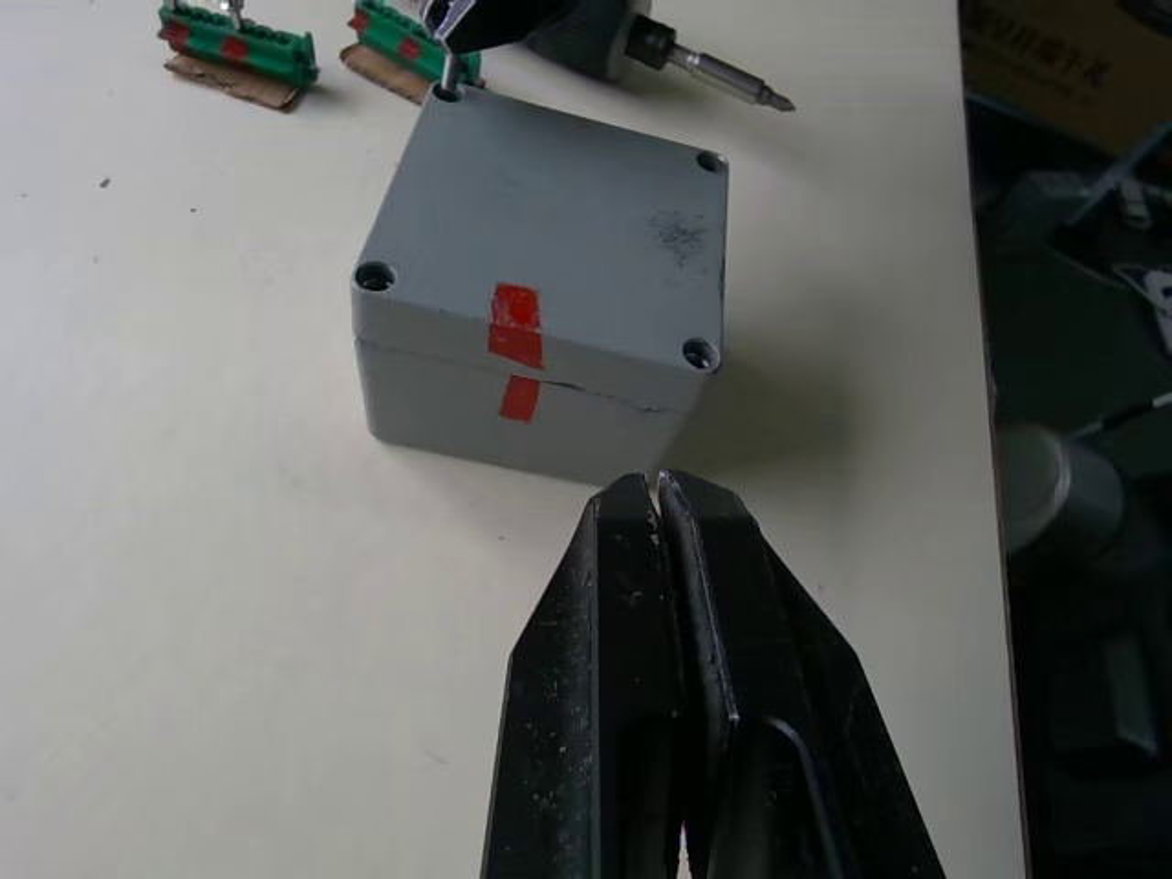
the box at pixel (539,279) width estimate - 7.5 cm.
